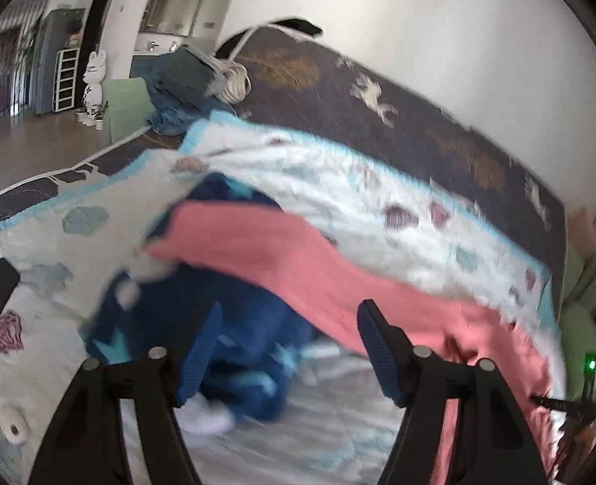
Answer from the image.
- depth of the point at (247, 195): 309 millimetres
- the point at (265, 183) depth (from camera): 544 millimetres
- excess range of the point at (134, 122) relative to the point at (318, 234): 362 millimetres
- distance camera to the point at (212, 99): 725 millimetres
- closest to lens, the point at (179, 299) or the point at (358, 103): the point at (179, 299)
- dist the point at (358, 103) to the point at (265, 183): 615 millimetres
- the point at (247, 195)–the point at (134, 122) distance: 672 millimetres
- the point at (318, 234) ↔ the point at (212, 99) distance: 757 millimetres
